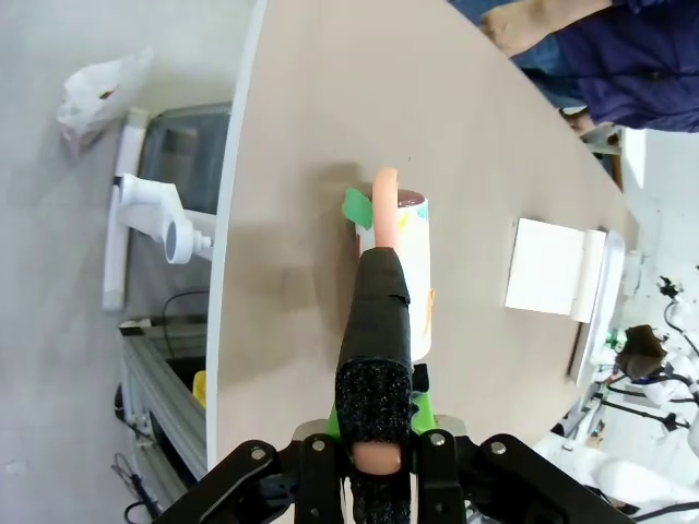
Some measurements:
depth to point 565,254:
41.1 centimeters
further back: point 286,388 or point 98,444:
Point 98,444
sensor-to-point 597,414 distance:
223.7 centimeters
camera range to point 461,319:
36.5 centimeters
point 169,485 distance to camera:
68.3 centimeters
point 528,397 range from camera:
58.3 centimeters
